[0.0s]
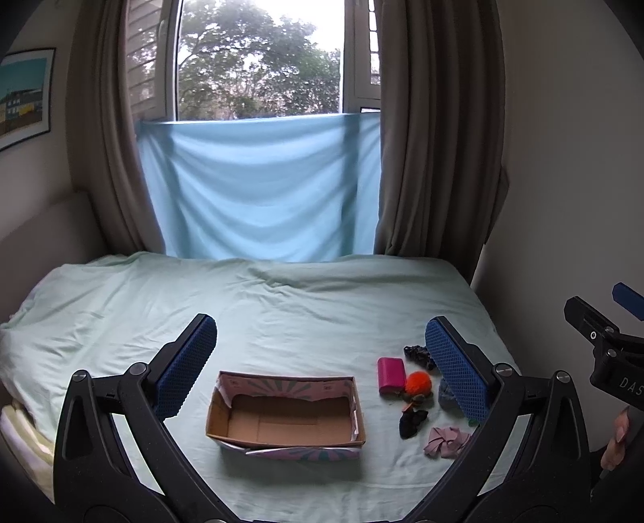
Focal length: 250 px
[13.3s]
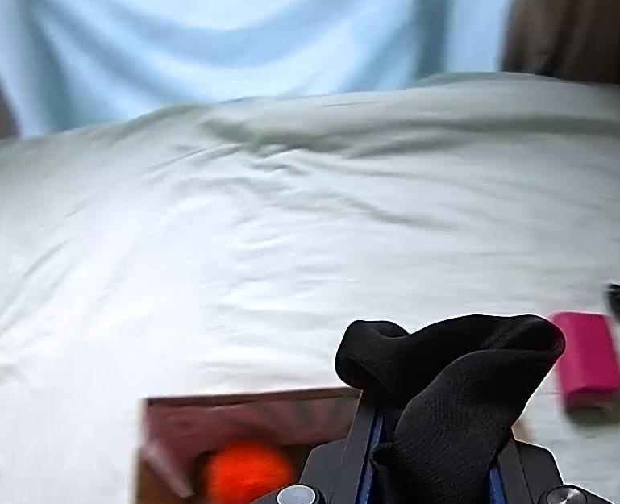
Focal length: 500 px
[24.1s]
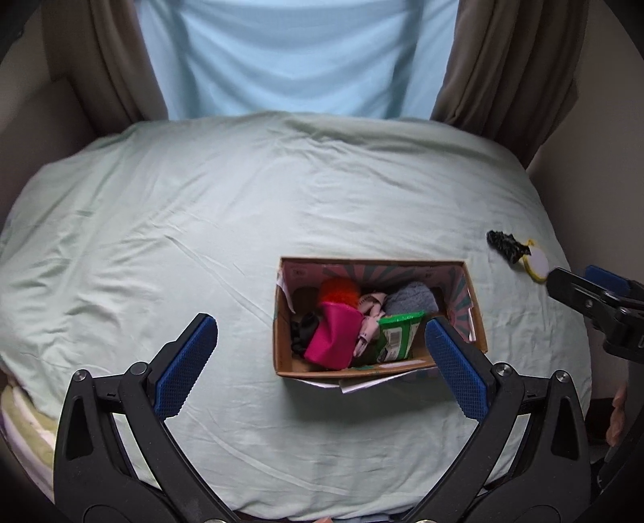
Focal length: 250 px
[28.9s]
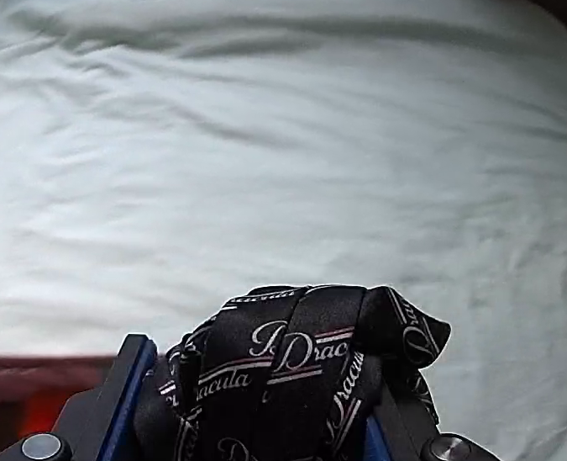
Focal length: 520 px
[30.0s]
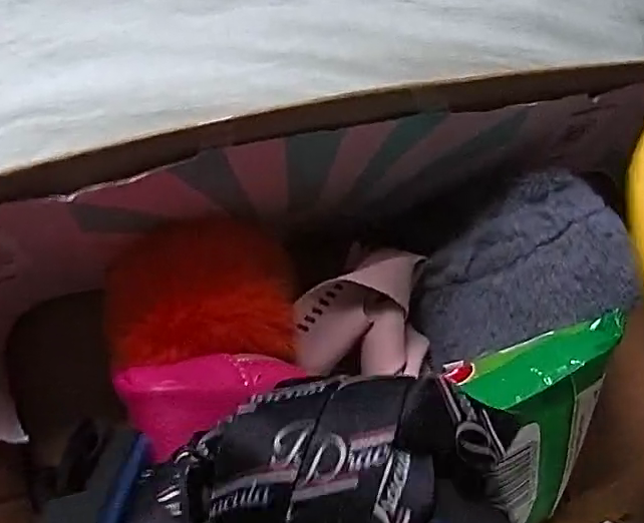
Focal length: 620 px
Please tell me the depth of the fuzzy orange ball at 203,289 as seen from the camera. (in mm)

187 mm

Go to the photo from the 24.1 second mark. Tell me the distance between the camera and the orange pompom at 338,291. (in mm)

385 mm

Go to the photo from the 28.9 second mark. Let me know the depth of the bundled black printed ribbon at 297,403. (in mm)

82 mm

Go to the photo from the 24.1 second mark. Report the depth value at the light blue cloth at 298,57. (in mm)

704 mm

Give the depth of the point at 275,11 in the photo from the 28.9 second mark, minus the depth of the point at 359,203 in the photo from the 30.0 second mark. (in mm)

445 mm

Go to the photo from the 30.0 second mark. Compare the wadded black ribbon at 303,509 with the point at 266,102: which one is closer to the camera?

The wadded black ribbon at 303,509

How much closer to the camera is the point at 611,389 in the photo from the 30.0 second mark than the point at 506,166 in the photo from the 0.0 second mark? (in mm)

535 mm

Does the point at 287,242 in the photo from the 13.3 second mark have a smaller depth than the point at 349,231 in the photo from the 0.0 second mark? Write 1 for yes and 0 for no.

1

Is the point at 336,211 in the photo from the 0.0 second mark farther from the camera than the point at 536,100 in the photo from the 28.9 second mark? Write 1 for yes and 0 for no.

1

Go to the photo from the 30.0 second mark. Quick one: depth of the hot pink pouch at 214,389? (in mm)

164 mm

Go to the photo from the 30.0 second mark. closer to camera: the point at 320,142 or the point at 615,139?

The point at 320,142

